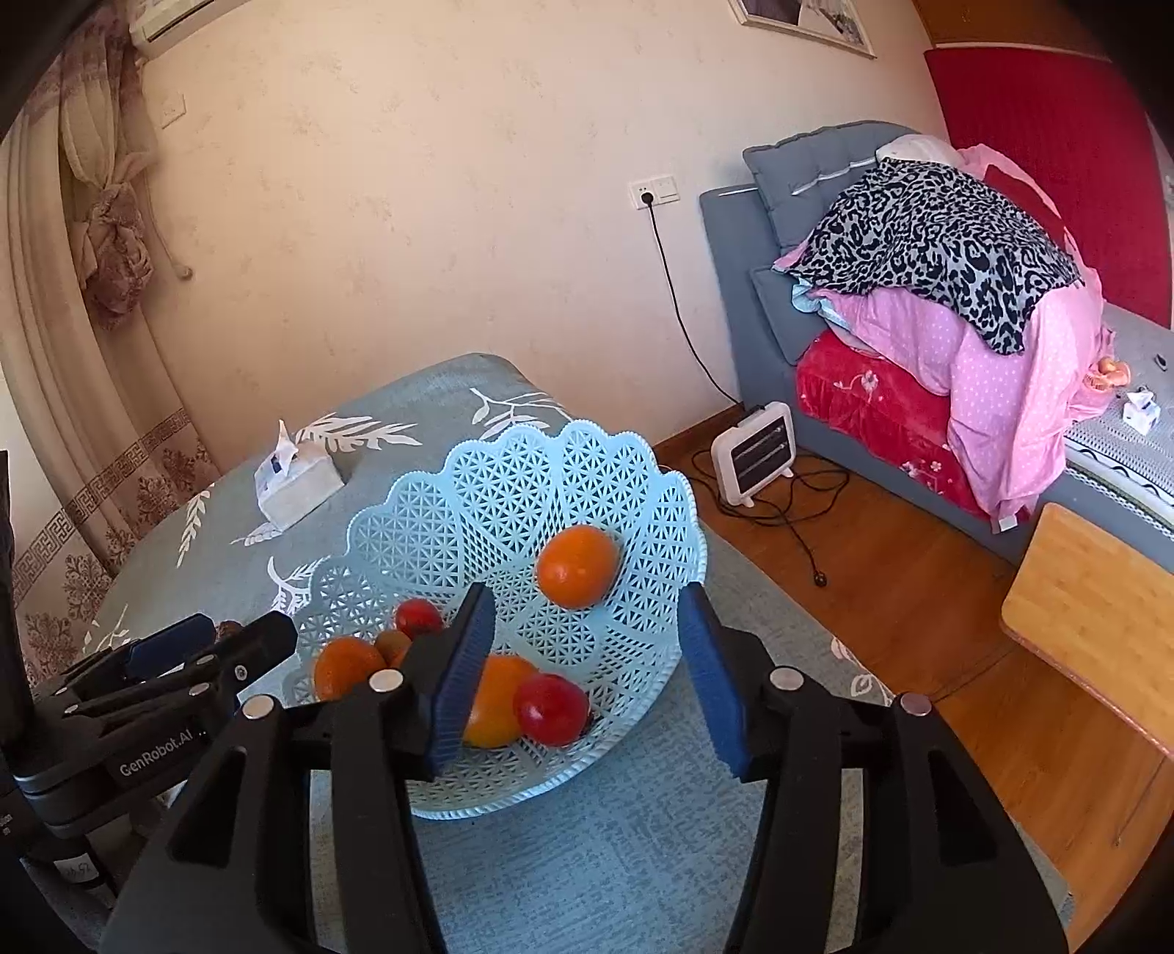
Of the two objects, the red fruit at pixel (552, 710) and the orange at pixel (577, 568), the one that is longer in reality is the orange.
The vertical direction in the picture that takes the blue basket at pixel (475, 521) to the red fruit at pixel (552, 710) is down.
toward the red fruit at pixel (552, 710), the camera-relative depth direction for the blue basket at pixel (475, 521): closer
